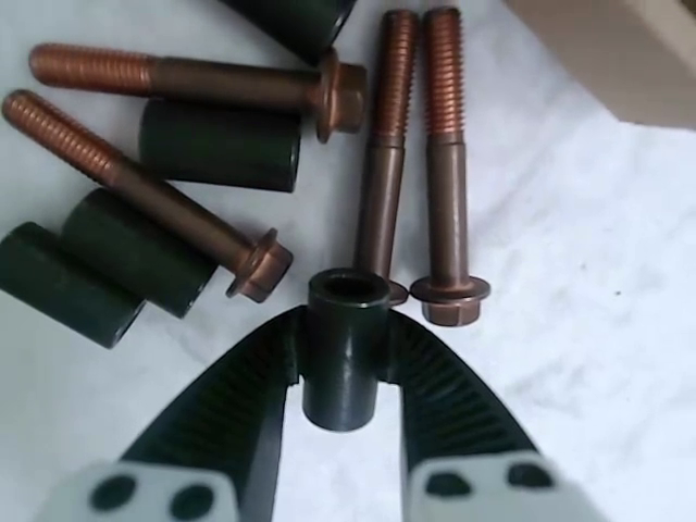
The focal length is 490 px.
In the actual world, the spot at (299, 132) is how far from the dark sleeve located at (344, 374), in cm? Number only. Answer: 5.8
distance camera the dark sleeve located at (344, 374)
Use cm. Number only. Answer: 11.7
Depth to the spot at (215, 30), please. Use cm. Number only. Answer: 11.6
Between the spot at (151, 227) and the spot at (509, 59), what's the distance, in cm? Number only. Answer: 9.7
